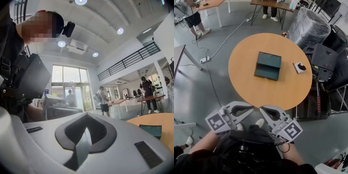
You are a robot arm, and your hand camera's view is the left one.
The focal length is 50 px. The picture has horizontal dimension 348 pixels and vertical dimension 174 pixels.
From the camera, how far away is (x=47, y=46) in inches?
127.65

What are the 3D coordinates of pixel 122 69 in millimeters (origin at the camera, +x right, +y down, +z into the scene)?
(3127, -1530, 3900)

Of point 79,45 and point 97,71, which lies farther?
point 97,71

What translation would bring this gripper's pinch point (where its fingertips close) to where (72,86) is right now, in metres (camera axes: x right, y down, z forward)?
(-1.381, -0.067, 4.607)

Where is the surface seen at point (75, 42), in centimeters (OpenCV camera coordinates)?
(-100.9, -361.3, 339.6)

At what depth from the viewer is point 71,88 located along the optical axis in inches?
182.82

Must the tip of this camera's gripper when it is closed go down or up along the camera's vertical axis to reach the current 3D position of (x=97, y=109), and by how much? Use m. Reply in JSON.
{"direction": "down", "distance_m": 2.256}

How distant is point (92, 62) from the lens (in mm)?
6026

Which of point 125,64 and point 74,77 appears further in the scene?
point 74,77

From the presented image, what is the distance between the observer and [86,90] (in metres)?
5.45

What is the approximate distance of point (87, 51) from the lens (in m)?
4.84

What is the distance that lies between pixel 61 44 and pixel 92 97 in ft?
18.21

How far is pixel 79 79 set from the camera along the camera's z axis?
5.32 m

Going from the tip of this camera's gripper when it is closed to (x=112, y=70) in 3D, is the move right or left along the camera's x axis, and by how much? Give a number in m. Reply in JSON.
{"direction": "right", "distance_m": 2.581}

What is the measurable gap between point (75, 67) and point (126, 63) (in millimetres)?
5038

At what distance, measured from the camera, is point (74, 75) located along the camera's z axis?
16.741 feet

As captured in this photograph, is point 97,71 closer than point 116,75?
No

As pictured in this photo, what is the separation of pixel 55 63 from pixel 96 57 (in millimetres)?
4812

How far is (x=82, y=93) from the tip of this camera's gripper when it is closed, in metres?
5.02

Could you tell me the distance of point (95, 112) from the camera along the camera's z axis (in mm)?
4228

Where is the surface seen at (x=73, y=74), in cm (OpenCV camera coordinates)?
(-140.7, -130.0, 506.9)

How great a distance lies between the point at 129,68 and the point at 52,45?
691.0cm

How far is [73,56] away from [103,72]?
3.72m

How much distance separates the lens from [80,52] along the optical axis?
425.4 centimetres

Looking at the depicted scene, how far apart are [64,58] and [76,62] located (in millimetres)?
1380
